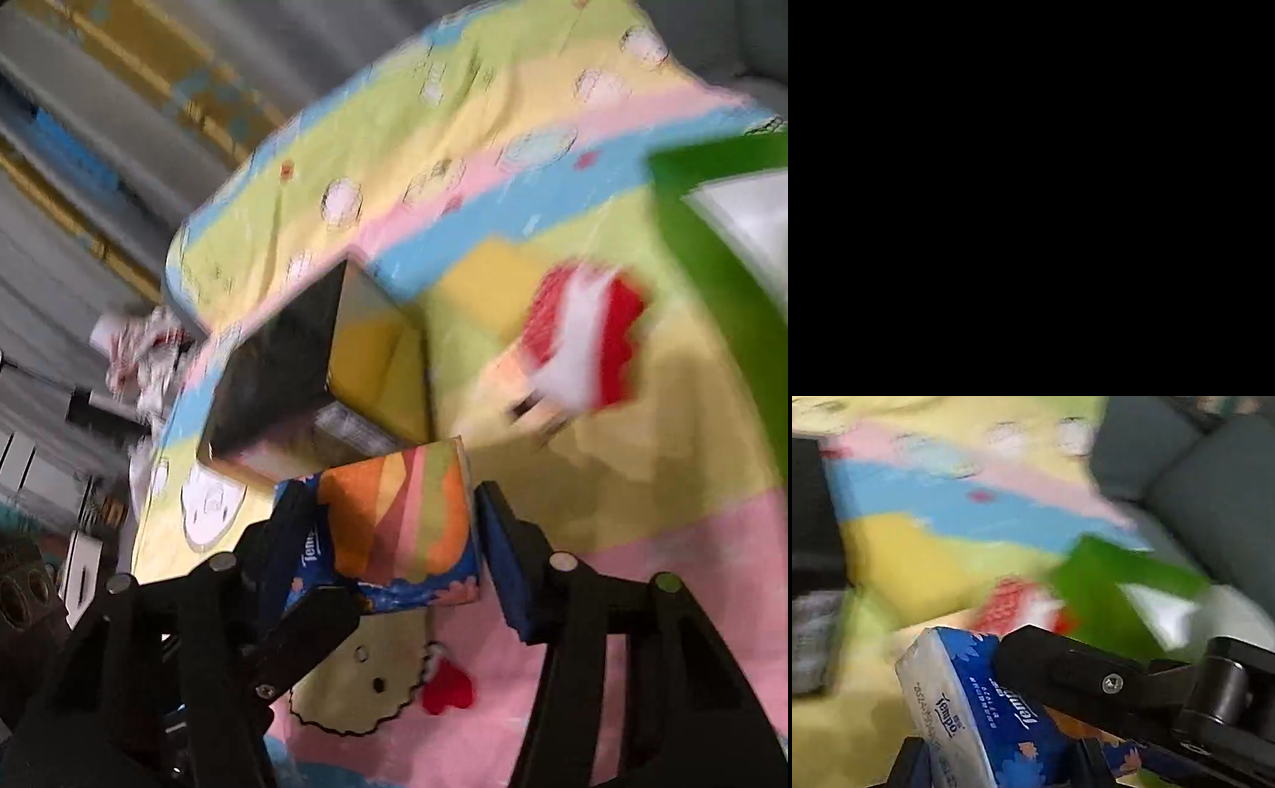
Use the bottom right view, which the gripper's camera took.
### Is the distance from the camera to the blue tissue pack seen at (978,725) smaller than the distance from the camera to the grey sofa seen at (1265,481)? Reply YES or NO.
YES

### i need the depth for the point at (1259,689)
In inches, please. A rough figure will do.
3 in

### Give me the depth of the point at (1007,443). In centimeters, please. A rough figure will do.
66 cm

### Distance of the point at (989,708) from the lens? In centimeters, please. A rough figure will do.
11 cm

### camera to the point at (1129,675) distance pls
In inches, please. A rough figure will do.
4 in

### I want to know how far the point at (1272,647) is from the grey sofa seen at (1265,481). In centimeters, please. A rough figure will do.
63 cm

